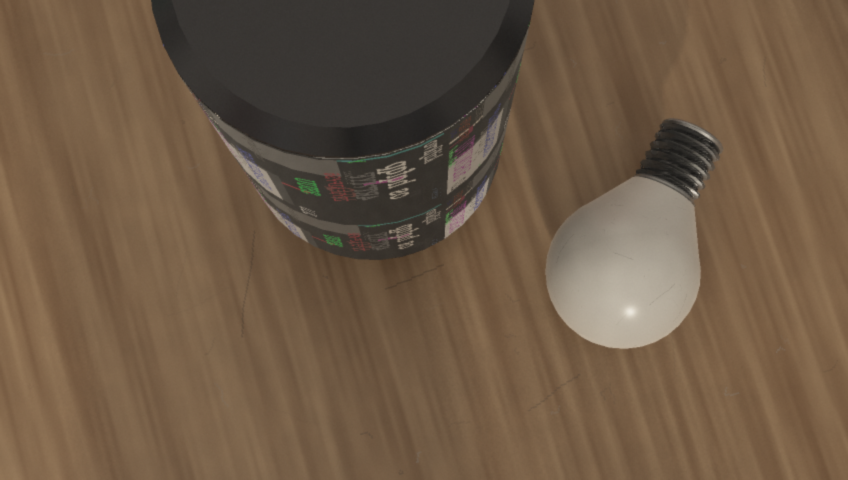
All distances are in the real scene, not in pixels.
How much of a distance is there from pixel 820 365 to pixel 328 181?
0.509 feet

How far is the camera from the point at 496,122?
0.246 metres

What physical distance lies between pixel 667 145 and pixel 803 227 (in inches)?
1.89

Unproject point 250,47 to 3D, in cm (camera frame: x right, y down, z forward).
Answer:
(-2.9, -3.2, 20.9)

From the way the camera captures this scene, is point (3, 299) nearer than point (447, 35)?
No

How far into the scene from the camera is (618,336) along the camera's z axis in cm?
29.7

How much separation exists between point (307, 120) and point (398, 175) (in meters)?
0.028

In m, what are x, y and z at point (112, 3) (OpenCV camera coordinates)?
(-0.083, -0.063, 0.339)

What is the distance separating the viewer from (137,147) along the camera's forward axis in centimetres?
33.2

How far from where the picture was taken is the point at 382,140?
20.9 centimetres

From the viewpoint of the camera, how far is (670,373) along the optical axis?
0.322 metres

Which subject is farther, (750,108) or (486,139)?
(750,108)

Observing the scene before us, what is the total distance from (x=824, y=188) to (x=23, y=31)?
0.703 ft

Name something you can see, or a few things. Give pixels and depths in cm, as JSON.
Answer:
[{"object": "can", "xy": [356, 108], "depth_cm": 20.8}]

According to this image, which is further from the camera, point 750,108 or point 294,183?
point 750,108

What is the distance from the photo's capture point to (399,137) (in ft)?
0.687

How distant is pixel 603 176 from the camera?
0.330 metres

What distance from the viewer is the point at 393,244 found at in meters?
0.302
